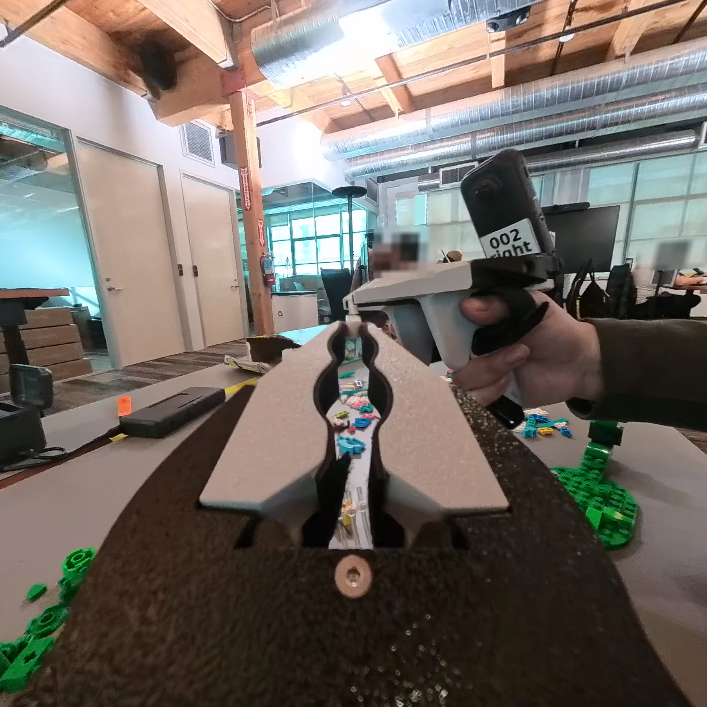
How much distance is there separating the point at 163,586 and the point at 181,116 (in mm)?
5110

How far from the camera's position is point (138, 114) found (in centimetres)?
367.0

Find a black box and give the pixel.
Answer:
[173, 404]

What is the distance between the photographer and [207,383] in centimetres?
57.4

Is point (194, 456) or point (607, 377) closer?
point (194, 456)

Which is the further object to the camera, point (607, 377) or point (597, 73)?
point (597, 73)

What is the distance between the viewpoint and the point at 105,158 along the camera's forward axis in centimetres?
342.6

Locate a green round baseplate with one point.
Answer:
(592, 506)

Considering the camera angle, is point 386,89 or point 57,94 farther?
point 386,89

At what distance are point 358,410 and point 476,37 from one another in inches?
193.69

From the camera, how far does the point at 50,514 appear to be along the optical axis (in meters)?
0.241

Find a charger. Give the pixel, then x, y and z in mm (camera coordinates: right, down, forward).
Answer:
(6,416), at (-350, 65, 314)

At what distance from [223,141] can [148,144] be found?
1301 mm

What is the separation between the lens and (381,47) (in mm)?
2434

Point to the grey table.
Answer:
[137, 481]

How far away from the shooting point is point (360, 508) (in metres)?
0.239

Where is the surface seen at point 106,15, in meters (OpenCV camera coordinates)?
(-2.364, -3.214, 3.042)

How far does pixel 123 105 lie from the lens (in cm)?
352.2

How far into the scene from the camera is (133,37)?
10.904 ft

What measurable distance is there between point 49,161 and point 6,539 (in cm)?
437.0

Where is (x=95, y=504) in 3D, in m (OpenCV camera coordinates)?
(-0.210, 0.124, 0.252)
